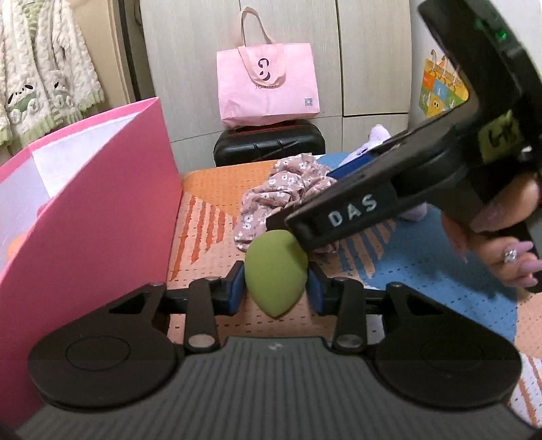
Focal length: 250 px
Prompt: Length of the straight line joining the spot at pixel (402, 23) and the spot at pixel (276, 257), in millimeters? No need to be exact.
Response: ~1128 millimetres

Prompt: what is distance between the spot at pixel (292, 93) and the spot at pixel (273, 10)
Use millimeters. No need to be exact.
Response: ~337 millimetres

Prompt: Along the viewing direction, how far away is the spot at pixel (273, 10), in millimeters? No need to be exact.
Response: ~682 millimetres

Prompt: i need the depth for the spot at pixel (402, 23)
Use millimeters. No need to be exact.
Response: ~732 millimetres

